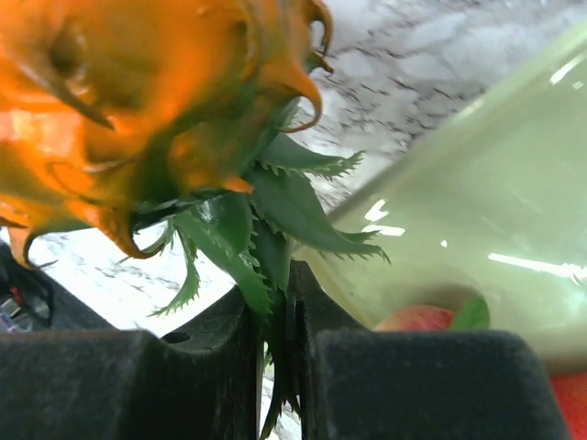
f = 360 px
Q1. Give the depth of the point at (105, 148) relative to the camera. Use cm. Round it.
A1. 6 centimetres

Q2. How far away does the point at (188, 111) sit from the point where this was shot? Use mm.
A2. 64 millimetres

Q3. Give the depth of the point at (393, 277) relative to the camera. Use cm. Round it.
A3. 23 centimetres

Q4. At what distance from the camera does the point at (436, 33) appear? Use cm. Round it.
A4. 18 centimetres

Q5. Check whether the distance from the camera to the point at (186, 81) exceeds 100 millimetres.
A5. No

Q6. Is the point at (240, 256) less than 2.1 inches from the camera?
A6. No

